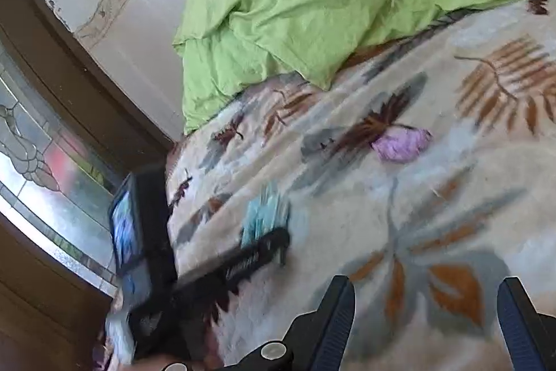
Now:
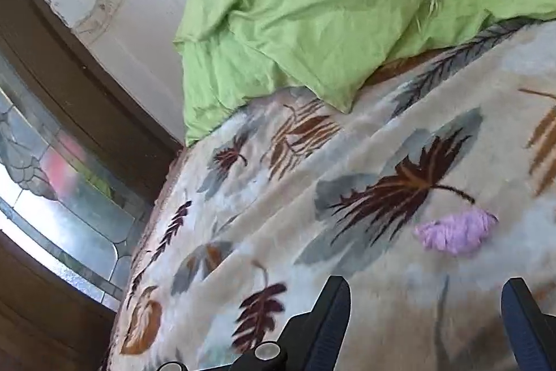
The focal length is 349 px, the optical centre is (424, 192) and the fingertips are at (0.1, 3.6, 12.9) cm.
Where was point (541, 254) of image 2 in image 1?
[460, 152]
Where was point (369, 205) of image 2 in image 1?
[342, 144]
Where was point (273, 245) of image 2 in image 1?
[268, 184]
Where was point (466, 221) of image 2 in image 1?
[408, 136]
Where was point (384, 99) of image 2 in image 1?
[355, 75]
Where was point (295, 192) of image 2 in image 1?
[285, 145]
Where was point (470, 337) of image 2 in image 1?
[410, 211]
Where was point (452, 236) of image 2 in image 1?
[398, 146]
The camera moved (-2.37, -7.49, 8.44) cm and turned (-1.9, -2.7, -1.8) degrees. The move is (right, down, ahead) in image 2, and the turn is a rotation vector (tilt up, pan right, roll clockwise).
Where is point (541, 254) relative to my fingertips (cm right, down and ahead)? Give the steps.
Match in image 1: (460, 152)
Lens distortion: small
Without the rotation = (460, 152) rotated by (1.9, 2.7, 1.8) degrees = (478, 141)
Parallax in y = 141 - 254 = -113 px
Pixels from centre = 141 - 192 = -51 px
Depth = (focal length * move down - pixels from centre * move ahead) / parallax = (349 * (-7.49) - (-51) * 8.44) / (-113) = (-2614.01 - (-430.44)) / (-113) = -2183.57 / (-113) = 19.3 cm
Right of the camera ~ 6.8 cm
Down from the camera ~ 3.6 cm
Offset = (right, down, depth) - fingertips = (6.8, 3.6, 19.3) - (0.1, 3.6, 12.9) = (6.7, 0.0, 6.4) cm
Is that point where the fingertips would close? no
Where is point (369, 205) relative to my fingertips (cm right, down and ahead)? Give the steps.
Match in image 1: (342, 144)
Lens distortion: small
Without the rotation = (342, 144) rotated by (1.9, 2.7, 1.8) degrees = (361, 130)
Parallax in y = 130 - 205 = -75 px
Pixels from centre = 130 - 192 = -62 px
Depth = (focal length * move down - pixels from centre * move ahead) / parallax = (349 * (-7.49) - (-62) * 8.44) / (-75) = (-2614.01 - (-523.28)) / (-75) = -2090.73 / (-75) = 27.9 cm
Right of the camera = (x - centre x) * depth / focal length = (369 - 424) * 27.9 / 349 = -4.4 cm
Down from the camera = (y - centre y) * depth / focal length = (205 - 192) * 27.9 / 349 = 1.0 cm
Offset = (right, down, depth) - fingertips = (-4.4, 1.0, 27.9) - (0.1, 3.6, 12.9) = (-4.5, -2.6, 15.0) cm
Is that point where the fingertips would close? no
